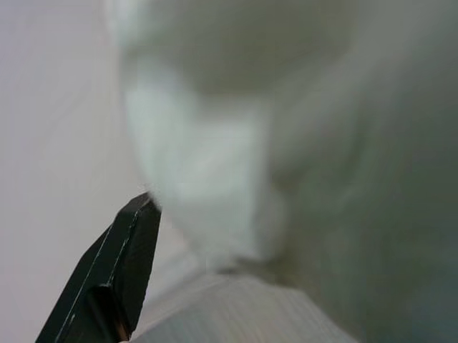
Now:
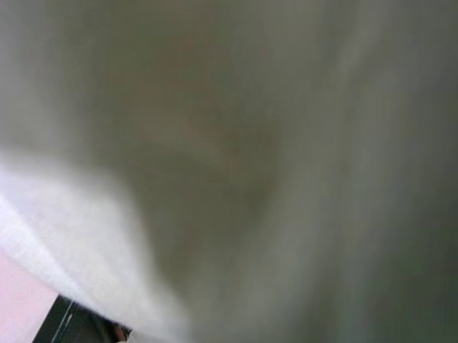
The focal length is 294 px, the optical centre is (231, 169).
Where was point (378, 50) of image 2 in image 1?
out of view
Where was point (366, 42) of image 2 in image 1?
out of view
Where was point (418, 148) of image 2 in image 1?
out of view
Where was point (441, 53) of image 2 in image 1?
out of view
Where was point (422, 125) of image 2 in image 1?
out of view
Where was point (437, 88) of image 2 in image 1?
out of view
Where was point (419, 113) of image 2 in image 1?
out of view
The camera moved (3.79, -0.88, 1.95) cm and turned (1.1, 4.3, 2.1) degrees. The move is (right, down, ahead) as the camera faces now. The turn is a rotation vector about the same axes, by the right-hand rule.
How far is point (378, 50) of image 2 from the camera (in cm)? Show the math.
In image 1: out of view, so can't triangulate
Estimated depth ≈ 10.5 cm
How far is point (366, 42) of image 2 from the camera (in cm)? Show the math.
In image 1: out of view, so can't triangulate
Estimated depth ≈ 10.5 cm
